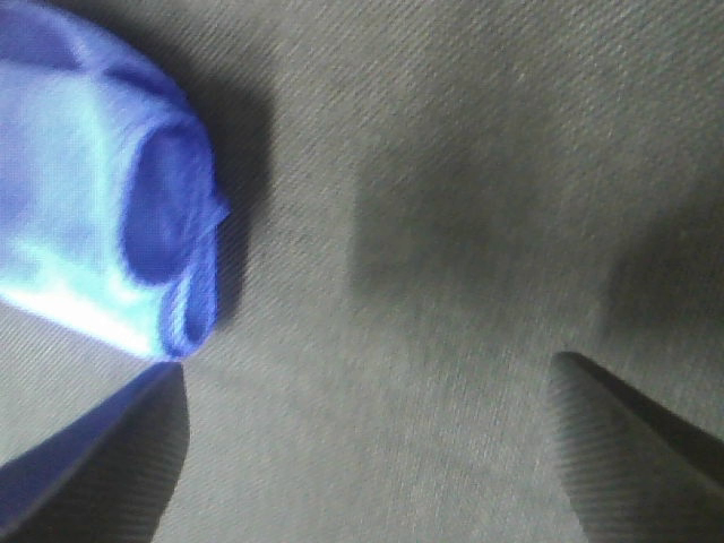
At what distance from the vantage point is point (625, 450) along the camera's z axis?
0.091 metres

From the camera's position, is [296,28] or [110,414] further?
[296,28]

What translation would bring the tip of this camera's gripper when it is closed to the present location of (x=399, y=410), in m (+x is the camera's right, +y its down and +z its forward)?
(0.010, 0.013, 0.039)

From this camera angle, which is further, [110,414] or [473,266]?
[473,266]

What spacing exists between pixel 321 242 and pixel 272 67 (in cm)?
4.7

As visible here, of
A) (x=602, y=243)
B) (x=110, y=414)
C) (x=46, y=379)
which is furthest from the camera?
(x=46, y=379)

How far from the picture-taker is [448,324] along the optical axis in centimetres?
14.8

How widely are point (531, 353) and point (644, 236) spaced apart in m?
0.039

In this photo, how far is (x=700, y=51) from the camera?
4.39 inches

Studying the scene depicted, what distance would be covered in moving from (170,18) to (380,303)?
9.5cm

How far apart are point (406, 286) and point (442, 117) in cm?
4.5

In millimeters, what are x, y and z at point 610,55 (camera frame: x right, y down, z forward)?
(51, -40, 118)

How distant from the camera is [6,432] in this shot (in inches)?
9.20

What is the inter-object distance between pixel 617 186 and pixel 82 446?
0.371ft

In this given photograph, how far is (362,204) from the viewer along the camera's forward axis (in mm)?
146

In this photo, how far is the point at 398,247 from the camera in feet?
0.483

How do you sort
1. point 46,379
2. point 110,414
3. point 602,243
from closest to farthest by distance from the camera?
point 110,414, point 602,243, point 46,379

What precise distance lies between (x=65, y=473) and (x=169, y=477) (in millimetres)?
36

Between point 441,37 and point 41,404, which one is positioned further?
point 41,404

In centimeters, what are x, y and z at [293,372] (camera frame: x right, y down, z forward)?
(-2.1, 3.6, 17.0)

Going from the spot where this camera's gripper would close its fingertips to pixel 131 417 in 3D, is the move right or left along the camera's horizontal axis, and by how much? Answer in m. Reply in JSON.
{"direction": "left", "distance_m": 0.038}

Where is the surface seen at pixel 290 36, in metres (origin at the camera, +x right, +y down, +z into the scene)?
(-0.018, -0.053, 0.141)

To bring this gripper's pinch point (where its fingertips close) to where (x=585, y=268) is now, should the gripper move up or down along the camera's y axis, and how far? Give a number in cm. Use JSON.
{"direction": "up", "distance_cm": 2.7}

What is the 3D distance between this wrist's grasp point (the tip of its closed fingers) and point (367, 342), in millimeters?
37

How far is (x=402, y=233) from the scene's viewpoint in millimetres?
146

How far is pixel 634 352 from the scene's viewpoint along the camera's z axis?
0.132 metres

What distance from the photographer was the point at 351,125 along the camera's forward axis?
0.463 feet
